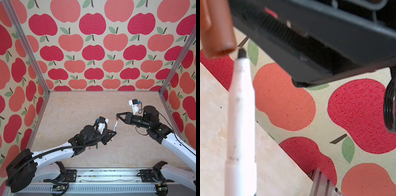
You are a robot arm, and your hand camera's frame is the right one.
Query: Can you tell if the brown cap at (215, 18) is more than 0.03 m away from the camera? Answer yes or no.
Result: Yes
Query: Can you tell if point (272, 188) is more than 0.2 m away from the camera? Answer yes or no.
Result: Yes
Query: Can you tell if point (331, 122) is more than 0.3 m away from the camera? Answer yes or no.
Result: Yes
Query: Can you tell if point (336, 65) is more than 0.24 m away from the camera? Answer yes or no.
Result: No
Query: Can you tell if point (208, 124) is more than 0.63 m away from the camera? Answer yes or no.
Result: No
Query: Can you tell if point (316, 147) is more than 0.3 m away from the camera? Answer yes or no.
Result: Yes
